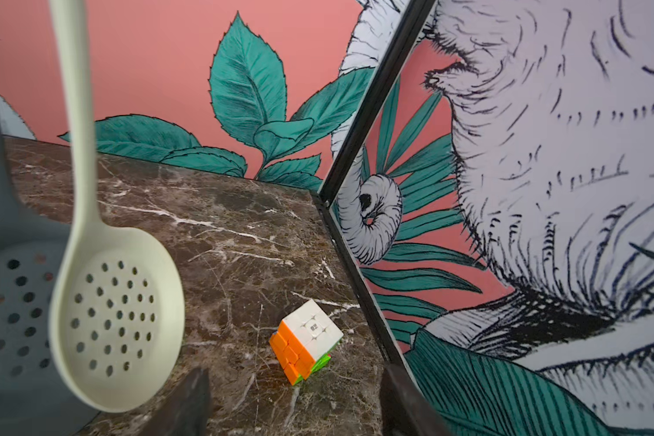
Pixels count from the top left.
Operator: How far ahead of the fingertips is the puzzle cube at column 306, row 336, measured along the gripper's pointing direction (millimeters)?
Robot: roughly 170 mm
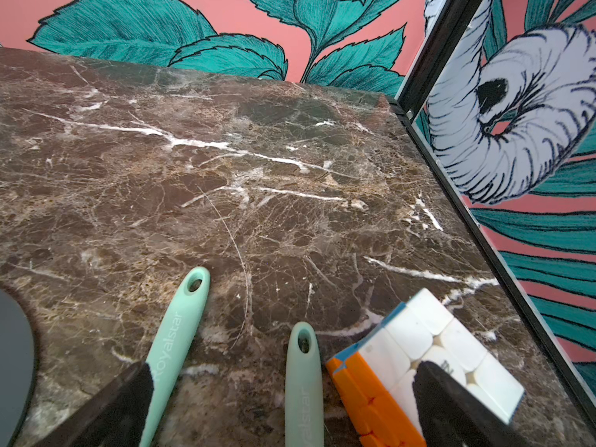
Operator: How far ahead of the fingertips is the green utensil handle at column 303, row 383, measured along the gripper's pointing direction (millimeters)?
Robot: roughly 30 mm
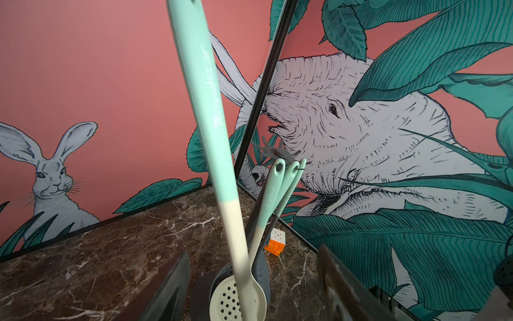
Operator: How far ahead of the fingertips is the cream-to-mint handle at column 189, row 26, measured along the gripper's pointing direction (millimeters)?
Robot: roughly 10 mm
